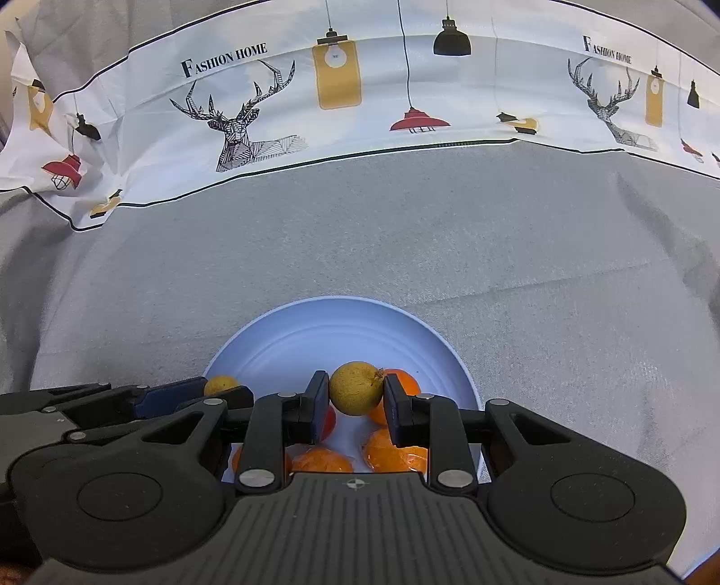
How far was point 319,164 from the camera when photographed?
371mm

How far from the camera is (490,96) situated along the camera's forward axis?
1.346ft

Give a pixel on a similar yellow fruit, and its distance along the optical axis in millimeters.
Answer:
[356, 394], 130 millimeters

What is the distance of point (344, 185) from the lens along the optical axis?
347 mm

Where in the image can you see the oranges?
[405, 381]

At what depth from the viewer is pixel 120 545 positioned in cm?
3.2

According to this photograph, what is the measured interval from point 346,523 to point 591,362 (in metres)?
0.259

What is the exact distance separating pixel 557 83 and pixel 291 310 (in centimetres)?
53.7

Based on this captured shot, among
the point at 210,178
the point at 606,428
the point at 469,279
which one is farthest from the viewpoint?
the point at 210,178

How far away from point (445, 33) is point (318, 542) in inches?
21.00

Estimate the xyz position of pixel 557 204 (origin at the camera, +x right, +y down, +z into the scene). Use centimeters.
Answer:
(21.7, -10.6, 30.7)

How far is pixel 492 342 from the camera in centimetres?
24.3

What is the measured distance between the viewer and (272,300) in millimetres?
283

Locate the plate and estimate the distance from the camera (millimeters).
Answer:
(315, 333), 252 millimeters

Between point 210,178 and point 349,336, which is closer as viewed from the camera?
point 349,336

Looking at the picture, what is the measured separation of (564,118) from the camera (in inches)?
15.53

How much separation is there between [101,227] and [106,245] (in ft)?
0.147

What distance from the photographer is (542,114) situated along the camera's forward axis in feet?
1.301

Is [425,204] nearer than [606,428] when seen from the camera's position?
No

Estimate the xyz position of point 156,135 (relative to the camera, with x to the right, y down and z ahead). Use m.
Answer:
(-0.318, -0.263, 0.414)
